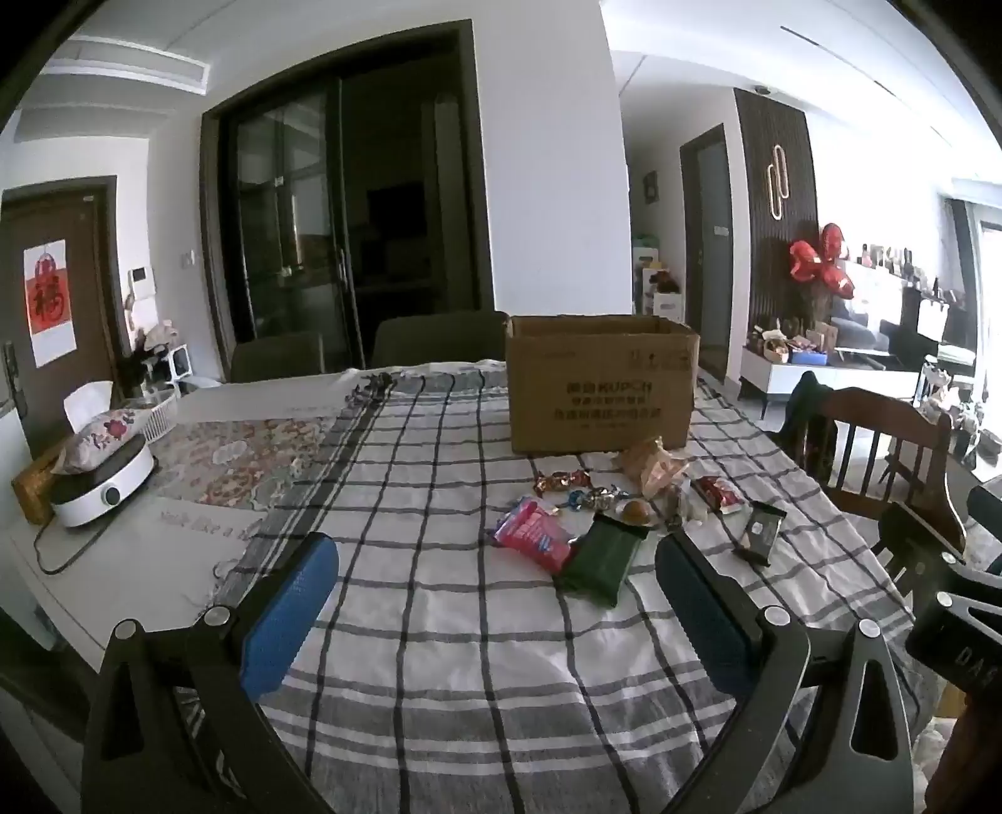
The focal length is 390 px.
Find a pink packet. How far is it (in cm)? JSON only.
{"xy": [533, 542], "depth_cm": 30.8}
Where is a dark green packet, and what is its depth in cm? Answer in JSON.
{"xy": [605, 558], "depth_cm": 29.7}
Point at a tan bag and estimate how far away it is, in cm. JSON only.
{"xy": [652, 464], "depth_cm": 39.1}
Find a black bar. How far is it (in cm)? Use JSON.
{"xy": [761, 533], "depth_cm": 29.4}
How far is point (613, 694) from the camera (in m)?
0.19
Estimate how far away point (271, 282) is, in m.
1.70
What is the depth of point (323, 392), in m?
0.81
